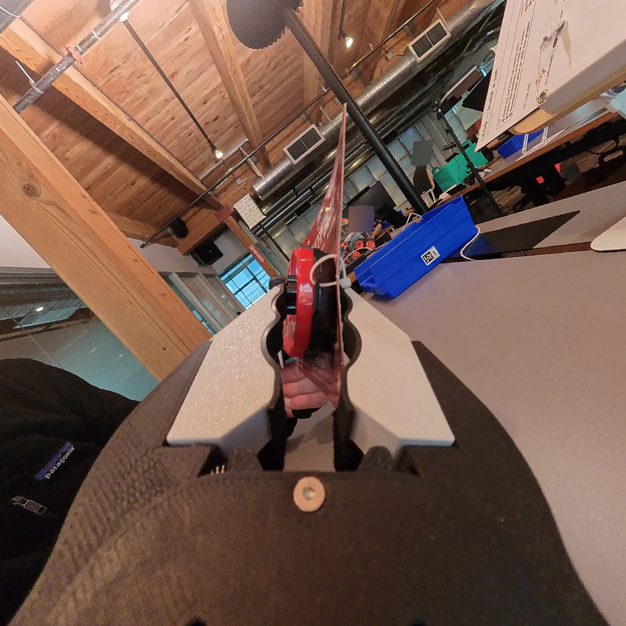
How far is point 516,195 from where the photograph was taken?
3033 millimetres

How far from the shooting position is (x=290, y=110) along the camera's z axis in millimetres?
4414

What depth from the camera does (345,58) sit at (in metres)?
4.225

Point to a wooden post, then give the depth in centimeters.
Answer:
(84, 254), 79.4 centimeters

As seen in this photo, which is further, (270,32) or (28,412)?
(270,32)

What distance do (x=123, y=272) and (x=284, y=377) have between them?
2.496ft

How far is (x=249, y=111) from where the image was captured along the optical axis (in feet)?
11.385

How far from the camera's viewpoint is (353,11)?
3.671 metres

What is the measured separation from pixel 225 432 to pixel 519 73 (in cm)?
52.0

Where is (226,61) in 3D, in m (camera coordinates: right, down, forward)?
(-0.856, -2.490, 2.597)

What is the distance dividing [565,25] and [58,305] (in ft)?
12.991

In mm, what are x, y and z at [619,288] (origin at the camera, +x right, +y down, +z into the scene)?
(282, -23, 241)

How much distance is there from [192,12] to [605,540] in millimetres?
3789

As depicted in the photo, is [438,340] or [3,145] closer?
[438,340]

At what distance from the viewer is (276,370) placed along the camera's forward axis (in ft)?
0.277

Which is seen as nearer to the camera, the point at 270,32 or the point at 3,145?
the point at 3,145

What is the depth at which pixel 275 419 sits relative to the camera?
72mm

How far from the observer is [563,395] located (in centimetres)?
19.6
